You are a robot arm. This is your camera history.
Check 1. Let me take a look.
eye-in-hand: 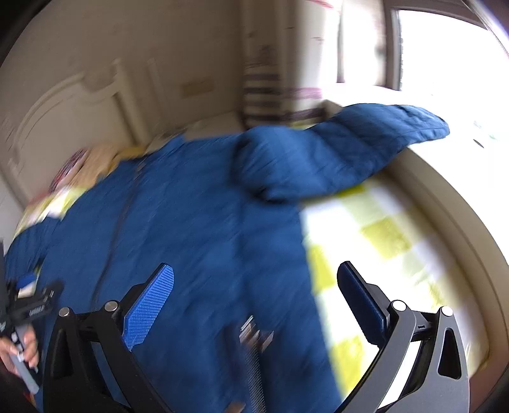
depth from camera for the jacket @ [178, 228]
Approx. 20.7cm.
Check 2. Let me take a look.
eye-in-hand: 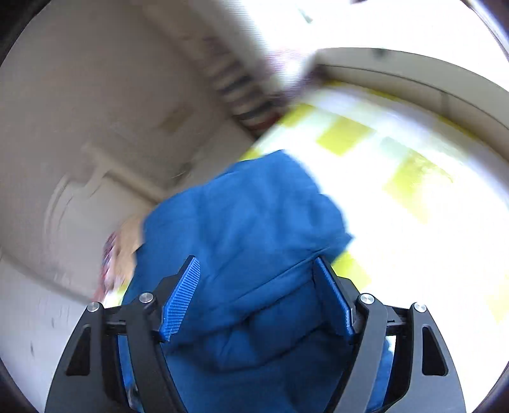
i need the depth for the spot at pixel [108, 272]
Approx. 77.8cm.
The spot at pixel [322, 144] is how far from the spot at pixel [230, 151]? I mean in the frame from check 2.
Approx. 52.8cm.
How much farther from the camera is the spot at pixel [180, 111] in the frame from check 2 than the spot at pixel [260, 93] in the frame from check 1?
12.5cm.
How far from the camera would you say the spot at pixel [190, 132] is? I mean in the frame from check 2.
Approx. 91.0cm.
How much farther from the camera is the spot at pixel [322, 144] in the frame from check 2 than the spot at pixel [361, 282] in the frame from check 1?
12.7cm.
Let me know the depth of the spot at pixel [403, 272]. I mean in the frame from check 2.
Approx. 10.7cm.
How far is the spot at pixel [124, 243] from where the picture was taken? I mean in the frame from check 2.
Approx. 88.1cm.
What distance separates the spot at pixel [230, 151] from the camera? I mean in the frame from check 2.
Approx. 68.9cm.
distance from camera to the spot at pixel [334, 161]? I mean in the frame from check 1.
Approx. 23.0cm.
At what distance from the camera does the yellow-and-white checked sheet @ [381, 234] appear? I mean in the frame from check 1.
Approx. 17.2cm.
